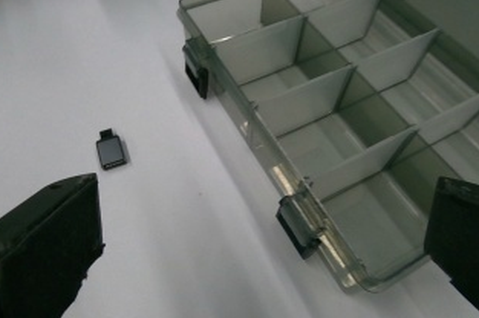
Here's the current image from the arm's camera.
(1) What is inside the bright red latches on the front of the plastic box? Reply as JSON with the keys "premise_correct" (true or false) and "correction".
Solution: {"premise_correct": false, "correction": "The latches on the plastic box are dark, nearly black, not bright red."}
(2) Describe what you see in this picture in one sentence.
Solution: Between two dark gripper fingers at the edges of the view, a small black object with a narrow tab lies on a white surface beside a translucent plastic box divided into compartments.
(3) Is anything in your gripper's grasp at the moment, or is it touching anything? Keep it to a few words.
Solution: No, nothing visible between the fingers.
